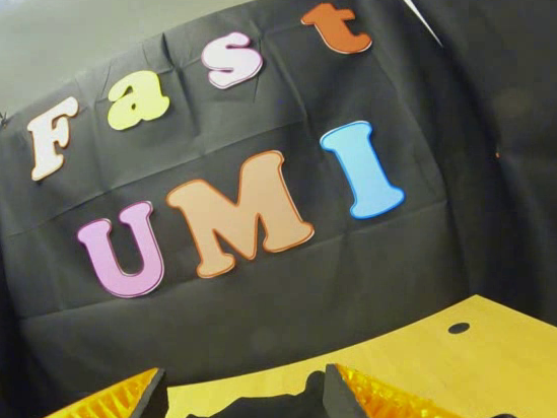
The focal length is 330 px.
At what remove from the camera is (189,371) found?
0.831m

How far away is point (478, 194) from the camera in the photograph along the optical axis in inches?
34.50

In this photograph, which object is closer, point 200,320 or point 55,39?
point 200,320

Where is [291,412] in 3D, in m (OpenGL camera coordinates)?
(0.036, -0.394, -0.481)

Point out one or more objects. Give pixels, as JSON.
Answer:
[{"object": "wooden table", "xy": [505, 372]}]

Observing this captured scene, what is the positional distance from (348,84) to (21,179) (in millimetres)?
1244

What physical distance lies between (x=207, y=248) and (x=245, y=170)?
0.856 feet

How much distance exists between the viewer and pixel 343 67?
38.30 inches

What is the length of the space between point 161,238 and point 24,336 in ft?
2.499

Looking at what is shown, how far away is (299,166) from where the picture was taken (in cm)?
91.6

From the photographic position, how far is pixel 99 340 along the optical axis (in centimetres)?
87.2

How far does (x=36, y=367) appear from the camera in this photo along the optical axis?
88.0 centimetres

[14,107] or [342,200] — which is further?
[14,107]

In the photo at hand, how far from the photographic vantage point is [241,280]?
0.869 meters

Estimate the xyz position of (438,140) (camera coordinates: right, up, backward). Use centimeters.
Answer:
(48.2, 24.3, -90.8)

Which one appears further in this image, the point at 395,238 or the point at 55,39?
the point at 55,39

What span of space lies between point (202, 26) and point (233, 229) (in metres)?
0.847

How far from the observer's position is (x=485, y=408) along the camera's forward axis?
1.115 ft
